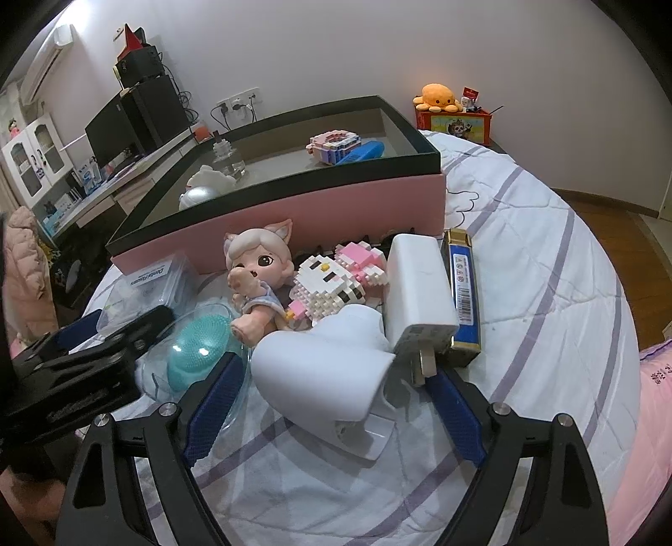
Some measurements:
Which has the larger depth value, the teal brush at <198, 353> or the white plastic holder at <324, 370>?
teal brush
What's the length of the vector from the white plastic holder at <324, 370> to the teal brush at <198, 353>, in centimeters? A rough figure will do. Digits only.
8
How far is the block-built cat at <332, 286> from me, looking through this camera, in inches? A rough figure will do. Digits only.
5
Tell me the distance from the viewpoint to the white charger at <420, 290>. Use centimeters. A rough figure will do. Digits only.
10
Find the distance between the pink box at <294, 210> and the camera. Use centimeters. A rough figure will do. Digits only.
15
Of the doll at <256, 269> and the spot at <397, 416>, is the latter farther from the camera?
no
